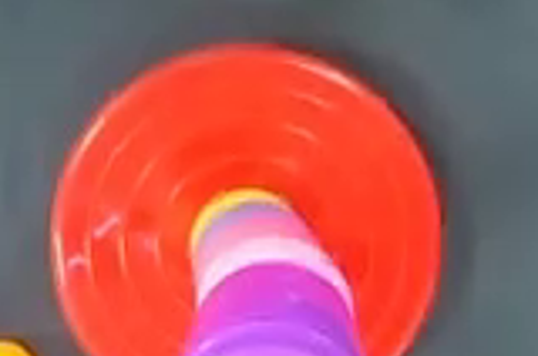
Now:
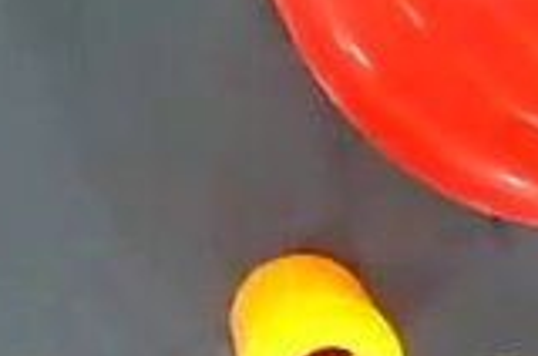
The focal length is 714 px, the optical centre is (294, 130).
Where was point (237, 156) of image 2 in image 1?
[10, 293]
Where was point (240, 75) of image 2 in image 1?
[26, 257]
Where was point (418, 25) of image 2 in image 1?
[98, 286]
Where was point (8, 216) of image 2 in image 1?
out of view
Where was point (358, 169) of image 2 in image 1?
[62, 326]
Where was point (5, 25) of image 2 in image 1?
out of view
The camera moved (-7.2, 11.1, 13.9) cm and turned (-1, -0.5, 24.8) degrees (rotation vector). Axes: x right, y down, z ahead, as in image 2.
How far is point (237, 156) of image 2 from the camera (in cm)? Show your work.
Match in image 1: (10, 293)
Lens distortion: too large to triangulate
Depth by eye: about 16.6 cm
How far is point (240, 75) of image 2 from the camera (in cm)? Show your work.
Match in image 1: (26, 257)
Lens distortion: too large to triangulate
Depth by eye: about 16.7 cm
